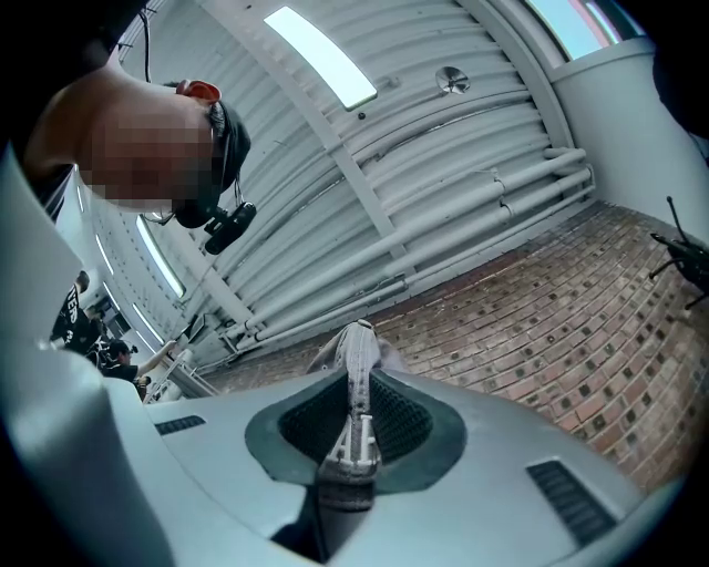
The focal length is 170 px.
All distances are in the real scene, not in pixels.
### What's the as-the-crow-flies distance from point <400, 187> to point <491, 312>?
About 3.5 feet.

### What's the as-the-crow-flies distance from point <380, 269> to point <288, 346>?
About 4.1 feet.

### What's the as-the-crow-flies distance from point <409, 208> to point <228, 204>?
About 5.5 feet.

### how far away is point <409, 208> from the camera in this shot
About 4.0 feet.

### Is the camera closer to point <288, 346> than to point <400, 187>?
No.

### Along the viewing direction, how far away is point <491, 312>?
About 2.3 feet.

